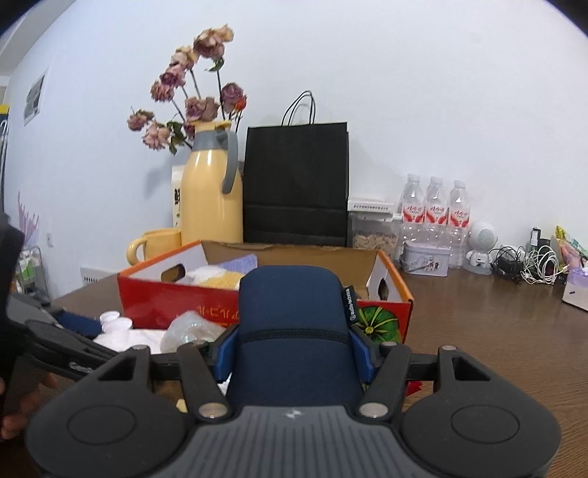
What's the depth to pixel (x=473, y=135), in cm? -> 55.5 centimetres
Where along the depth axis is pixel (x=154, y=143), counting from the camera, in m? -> 0.545 metres
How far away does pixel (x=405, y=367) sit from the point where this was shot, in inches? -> 3.0 inches
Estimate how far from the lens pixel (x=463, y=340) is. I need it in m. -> 0.290 metres
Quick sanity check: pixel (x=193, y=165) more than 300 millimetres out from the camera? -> yes
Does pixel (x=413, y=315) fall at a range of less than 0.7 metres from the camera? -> yes
